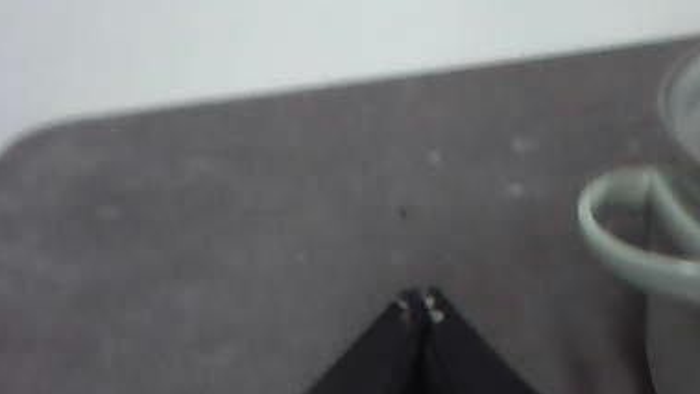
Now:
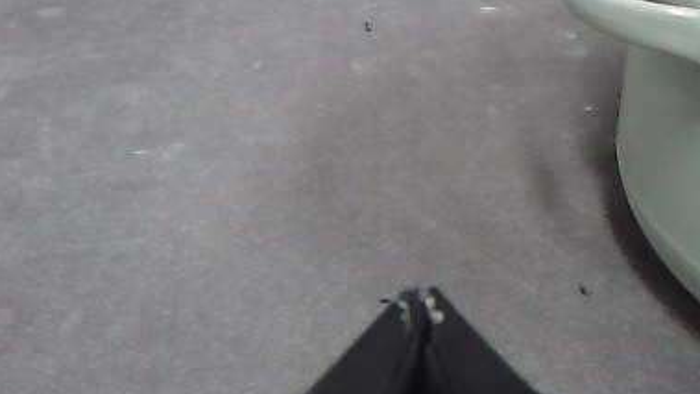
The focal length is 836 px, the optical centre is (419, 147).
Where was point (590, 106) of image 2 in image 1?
[618, 293]
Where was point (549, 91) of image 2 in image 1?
[579, 278]
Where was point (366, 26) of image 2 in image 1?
[402, 213]
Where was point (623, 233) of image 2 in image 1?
out of view
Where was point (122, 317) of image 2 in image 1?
out of view
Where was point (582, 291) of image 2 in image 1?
out of view
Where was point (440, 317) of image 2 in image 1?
on the gripper
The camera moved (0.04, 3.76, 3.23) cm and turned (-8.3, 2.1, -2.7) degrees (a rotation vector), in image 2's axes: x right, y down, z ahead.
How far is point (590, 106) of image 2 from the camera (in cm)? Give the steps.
Same point in image 1: (618, 293)
Lens distortion: small
Without the rotation = (618, 293) rotated by (8.3, -2.1, 2.7) degrees = (579, 178)
Disparity in y = 178 − 106 = 72 px
Pixels from centre = 178 − 147 = 31 px
Depth = (focal length × move down − pixels from centre × move ahead) ÷ disparity = (836 × 3.76 − 31 × 3.23) ÷ 72 = (3143.36 − 100.13) ÷ 72 = 3043.23 ÷ 72 = 42.3 cm
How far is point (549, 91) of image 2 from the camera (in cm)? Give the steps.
Same point in image 1: (579, 278)
Lens distortion: small
Without the rotation = (579, 278) rotated by (8.3, -2.1, 2.7) degrees = (542, 162)
Disparity in y = 162 − 91 = 71 px
Pixels from centre = 162 − 147 = 15 px
Depth = (focal length × move down − pixels from centre × move ahead) ÷ disparity = (836 × 3.76 − 15 × 3.23) ÷ 71 = (3143.36 − 48.45) ÷ 71 = 3094.91 ÷ 71 = 43.6 cm
